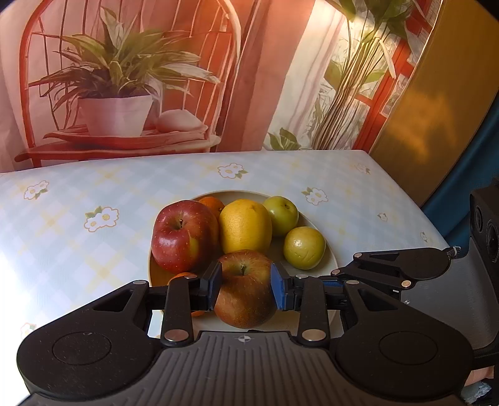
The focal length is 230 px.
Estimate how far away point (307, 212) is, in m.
0.332
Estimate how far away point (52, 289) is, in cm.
16.8
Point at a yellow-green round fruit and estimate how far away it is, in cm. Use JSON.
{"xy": [304, 247], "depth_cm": 23.3}
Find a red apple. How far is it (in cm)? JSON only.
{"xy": [182, 236], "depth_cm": 18.6}
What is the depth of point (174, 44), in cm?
29.3
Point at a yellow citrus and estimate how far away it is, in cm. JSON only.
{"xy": [245, 226], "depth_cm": 21.3}
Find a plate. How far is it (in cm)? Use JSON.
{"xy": [328, 253], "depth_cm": 25.7}
